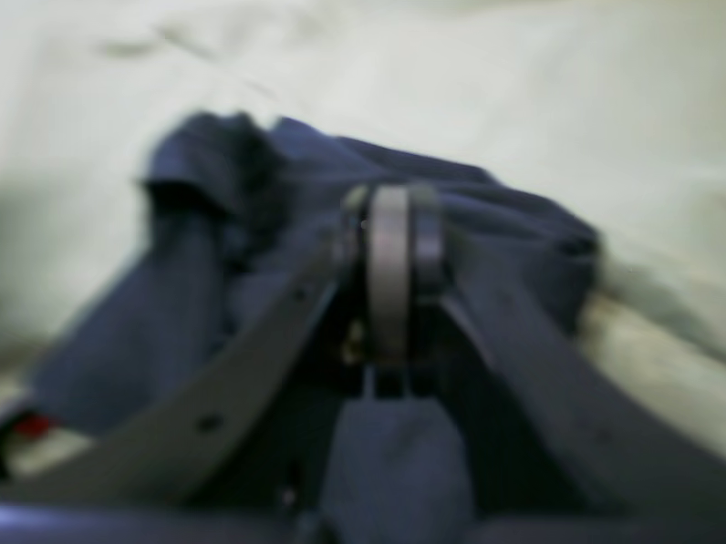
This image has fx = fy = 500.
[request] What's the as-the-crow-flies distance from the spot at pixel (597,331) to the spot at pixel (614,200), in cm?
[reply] 6.8
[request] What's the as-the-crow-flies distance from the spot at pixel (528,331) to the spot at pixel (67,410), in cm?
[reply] 19.3
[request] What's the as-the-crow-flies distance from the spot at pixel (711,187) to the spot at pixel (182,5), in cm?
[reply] 33.4
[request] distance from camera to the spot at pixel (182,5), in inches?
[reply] 13.0
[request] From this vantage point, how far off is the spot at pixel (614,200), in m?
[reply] 0.238
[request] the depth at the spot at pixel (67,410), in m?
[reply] 0.201
